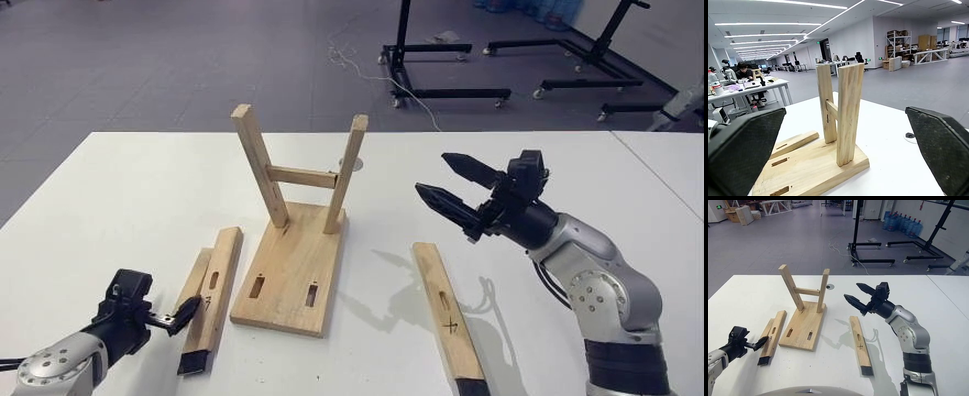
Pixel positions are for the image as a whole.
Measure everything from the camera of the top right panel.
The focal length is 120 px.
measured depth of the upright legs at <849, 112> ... 21.6 cm
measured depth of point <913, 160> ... 29.4 cm
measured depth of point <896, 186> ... 24.4 cm
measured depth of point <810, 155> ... 32.0 cm
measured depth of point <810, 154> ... 32.5 cm
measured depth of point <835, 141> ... 35.9 cm
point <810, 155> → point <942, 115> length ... 31.7 cm
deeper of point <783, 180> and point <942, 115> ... point <783, 180>
